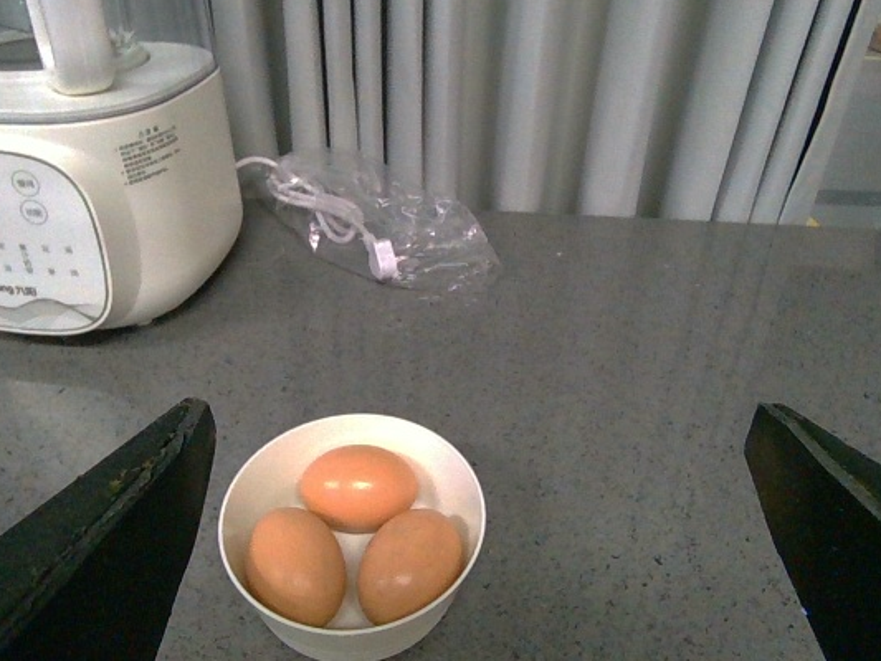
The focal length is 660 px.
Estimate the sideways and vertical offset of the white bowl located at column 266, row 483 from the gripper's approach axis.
left: 3.2 inches, down: 7.0 inches
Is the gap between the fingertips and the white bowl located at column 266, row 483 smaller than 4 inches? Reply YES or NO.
NO
